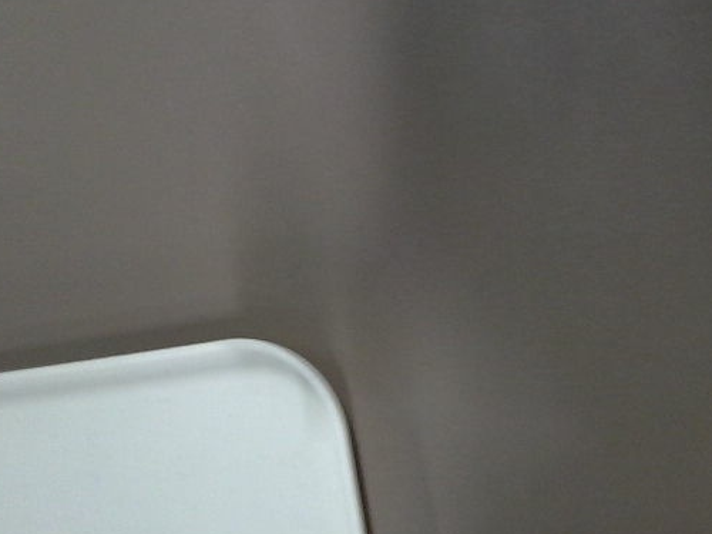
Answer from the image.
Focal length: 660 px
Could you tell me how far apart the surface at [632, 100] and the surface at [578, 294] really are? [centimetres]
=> 5.9 centimetres
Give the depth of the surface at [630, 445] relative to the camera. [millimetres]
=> 192 millimetres
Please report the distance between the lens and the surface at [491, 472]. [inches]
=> 8.1 inches
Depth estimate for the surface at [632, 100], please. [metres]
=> 0.188 metres
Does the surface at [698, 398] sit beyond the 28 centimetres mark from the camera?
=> no
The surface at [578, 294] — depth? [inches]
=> 7.7 inches
